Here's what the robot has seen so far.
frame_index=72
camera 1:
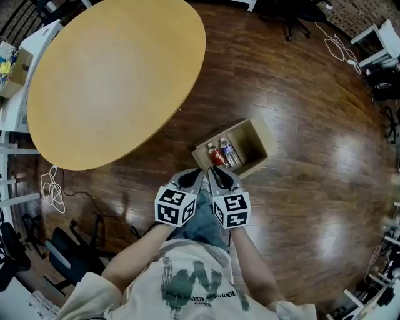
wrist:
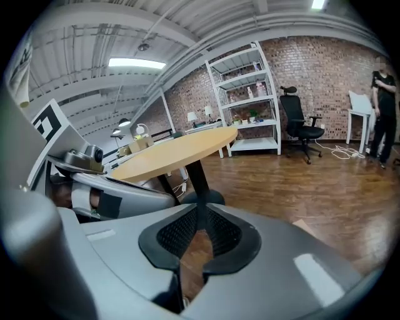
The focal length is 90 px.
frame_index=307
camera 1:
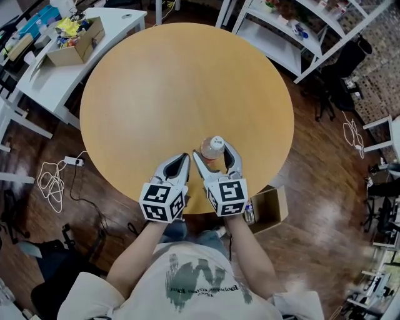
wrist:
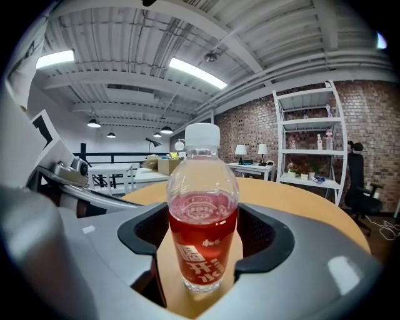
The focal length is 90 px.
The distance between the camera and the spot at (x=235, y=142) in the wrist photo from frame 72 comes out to 214 centimetres.
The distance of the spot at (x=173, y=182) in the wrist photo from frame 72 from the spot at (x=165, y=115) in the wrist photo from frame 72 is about 287 centimetres.
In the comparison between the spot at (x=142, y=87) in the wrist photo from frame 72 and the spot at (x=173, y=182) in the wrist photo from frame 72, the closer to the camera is the spot at (x=173, y=182) in the wrist photo from frame 72.
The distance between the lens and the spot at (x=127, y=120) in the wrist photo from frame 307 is 414 centimetres.
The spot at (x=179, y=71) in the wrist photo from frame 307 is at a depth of 180 centimetres.
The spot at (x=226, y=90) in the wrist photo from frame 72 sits 188 centimetres from the camera.
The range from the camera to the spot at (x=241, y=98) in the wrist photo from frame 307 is 229 centimetres.
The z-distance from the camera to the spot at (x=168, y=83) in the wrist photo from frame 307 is 209 centimetres.
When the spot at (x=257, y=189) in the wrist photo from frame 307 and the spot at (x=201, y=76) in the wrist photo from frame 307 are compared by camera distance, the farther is the spot at (x=201, y=76) in the wrist photo from frame 307.
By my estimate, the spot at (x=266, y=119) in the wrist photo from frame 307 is 181 centimetres from the camera.
